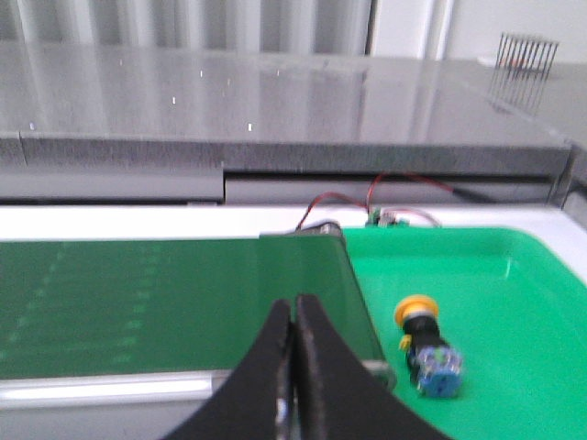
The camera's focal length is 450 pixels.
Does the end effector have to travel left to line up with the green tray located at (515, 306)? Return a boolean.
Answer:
false
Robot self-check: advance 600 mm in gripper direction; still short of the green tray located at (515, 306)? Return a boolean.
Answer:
false
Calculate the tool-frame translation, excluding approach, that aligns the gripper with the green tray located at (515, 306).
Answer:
211 mm right, 170 mm down
